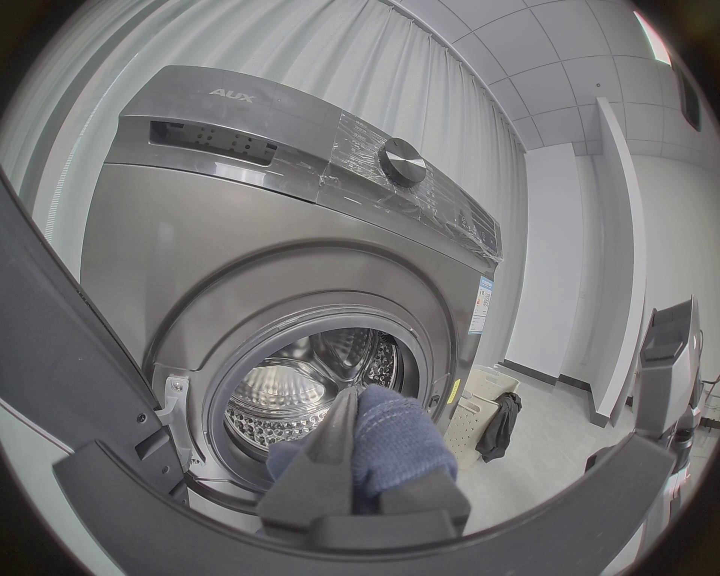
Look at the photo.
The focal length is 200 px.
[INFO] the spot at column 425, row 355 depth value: 28.0 centimeters
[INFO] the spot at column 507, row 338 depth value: 198.0 centimeters
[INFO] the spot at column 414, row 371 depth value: 29.0 centimeters
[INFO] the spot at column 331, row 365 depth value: 54.2 centimeters
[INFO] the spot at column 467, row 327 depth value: 32.2 centimeters
